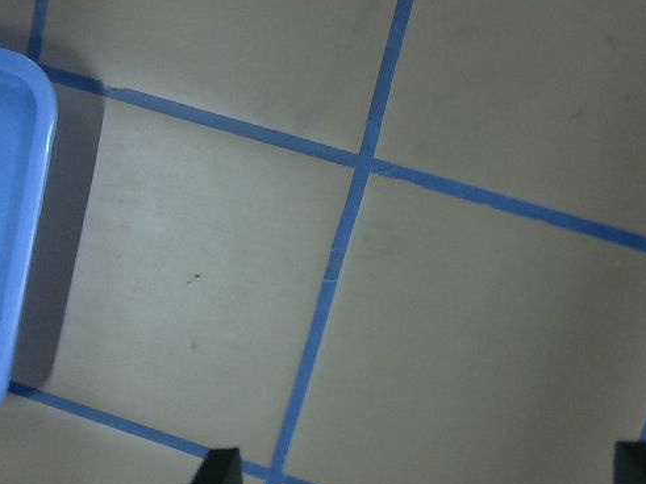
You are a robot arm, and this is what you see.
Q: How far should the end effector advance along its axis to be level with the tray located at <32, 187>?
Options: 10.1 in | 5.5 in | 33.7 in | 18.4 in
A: 10.1 in
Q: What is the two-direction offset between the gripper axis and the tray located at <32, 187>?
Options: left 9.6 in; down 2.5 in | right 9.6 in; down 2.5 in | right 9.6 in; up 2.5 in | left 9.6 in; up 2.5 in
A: left 9.6 in; up 2.5 in
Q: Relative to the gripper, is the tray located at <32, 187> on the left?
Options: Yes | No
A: Yes
